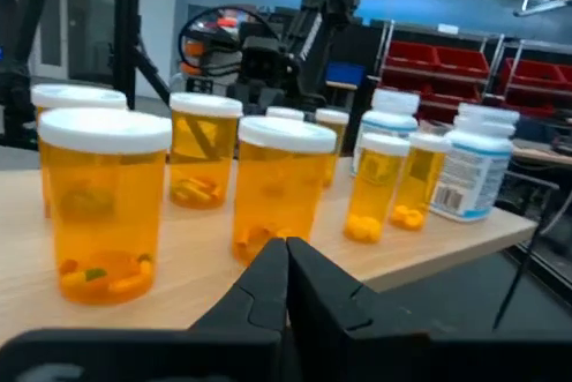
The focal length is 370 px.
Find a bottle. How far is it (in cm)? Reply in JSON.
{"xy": [478, 158], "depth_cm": 25.9}
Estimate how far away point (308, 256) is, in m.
0.089
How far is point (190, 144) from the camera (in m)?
0.226
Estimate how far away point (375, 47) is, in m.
4.338
